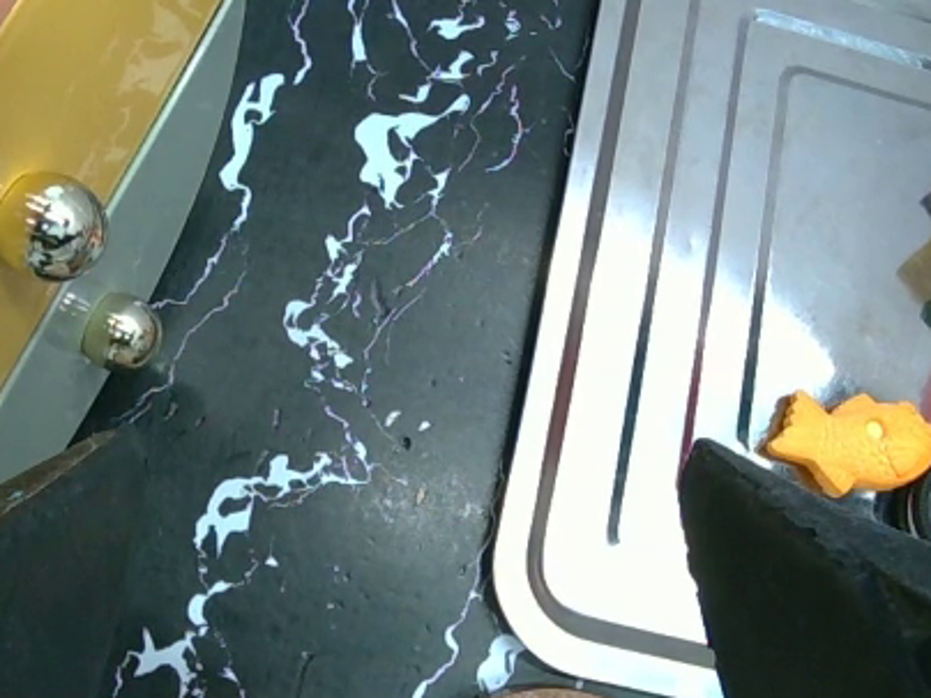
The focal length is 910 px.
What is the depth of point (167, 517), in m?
0.305
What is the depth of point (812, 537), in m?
0.099
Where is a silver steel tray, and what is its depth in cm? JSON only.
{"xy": [812, 51], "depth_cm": 38.6}
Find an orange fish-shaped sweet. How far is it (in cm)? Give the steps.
Location: (858, 445)
Opposite edges: (849, 492), (853, 398)
Size in pixels = √((853 − 849)² + (492 − 398)²) = 94 px
Physical size ≈ 3.5 cm
Depth = focal length × physical size / size in pixels = 910 × 3.5 / 94 = 33.9 cm
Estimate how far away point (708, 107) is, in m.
0.372
